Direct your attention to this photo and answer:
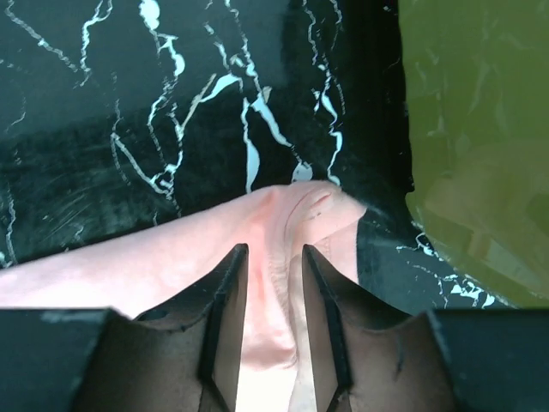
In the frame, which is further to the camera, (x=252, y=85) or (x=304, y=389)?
(x=304, y=389)

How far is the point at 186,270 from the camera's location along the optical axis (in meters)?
0.170

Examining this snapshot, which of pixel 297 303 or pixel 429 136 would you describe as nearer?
pixel 429 136

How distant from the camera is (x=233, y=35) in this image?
6.52 inches

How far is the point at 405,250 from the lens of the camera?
197 mm

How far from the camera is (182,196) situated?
175 millimetres

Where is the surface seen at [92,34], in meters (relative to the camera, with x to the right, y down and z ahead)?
(-0.088, -0.083, 0.157)

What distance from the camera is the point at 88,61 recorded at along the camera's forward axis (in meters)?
0.159

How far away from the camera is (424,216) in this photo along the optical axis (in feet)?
0.523

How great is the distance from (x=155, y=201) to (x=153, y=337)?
0.459 feet

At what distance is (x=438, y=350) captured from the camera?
0.109 ft

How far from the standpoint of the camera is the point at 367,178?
0.187m

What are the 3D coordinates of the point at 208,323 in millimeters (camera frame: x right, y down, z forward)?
(-15, 25, 73)

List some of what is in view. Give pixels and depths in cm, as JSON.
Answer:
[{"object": "pink cloth", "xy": [171, 258], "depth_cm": 16.8}]

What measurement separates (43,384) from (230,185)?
0.150 metres

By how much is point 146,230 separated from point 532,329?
166 mm

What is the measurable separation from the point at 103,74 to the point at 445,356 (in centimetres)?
18.1

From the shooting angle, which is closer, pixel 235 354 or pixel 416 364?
pixel 416 364
